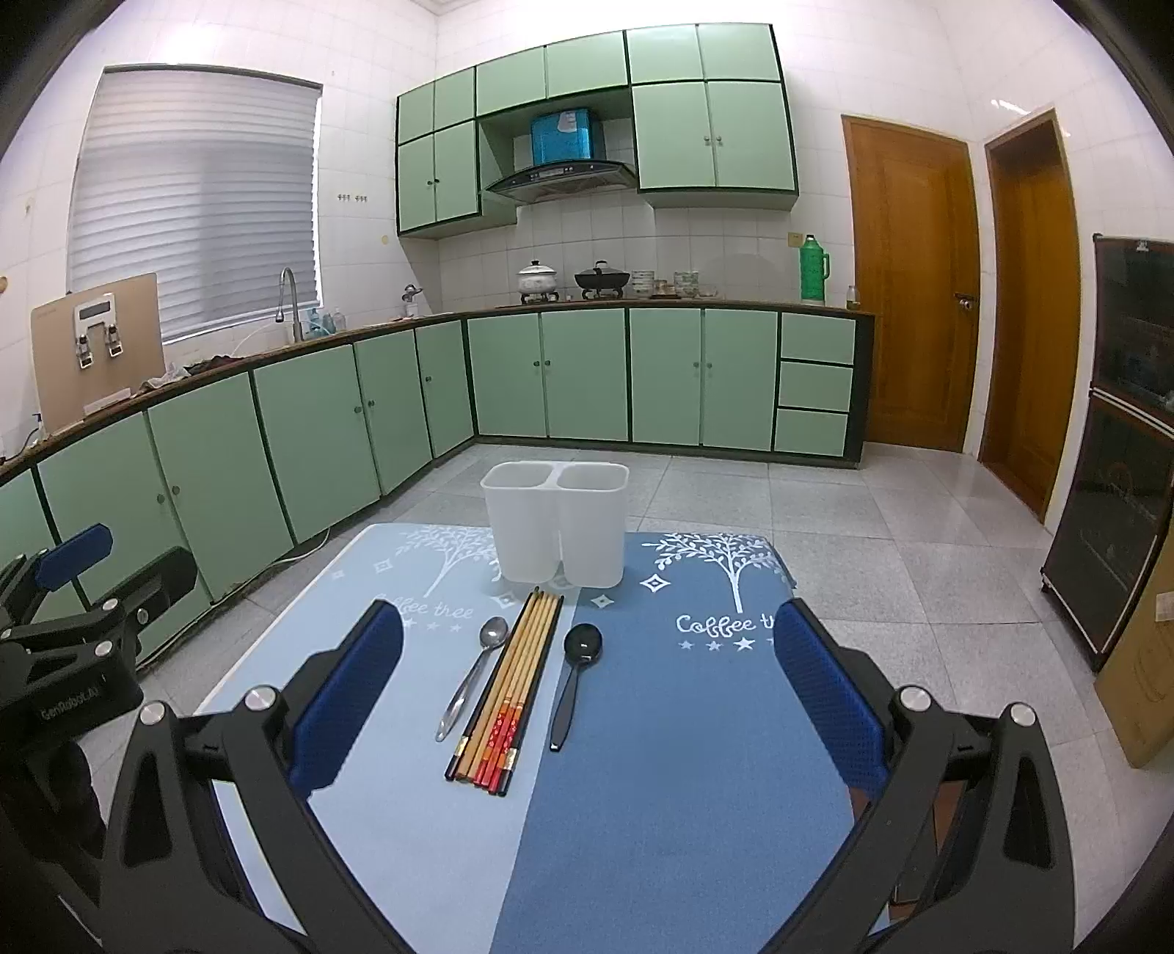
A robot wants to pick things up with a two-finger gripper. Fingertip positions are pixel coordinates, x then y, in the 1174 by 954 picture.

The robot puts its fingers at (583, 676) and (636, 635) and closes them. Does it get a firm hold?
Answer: No

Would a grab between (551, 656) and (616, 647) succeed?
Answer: Yes

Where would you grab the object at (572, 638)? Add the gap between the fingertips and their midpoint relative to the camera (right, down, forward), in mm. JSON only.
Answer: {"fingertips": [[553, 649], [612, 648]], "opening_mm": 55, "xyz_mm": [-5, 157, 398]}

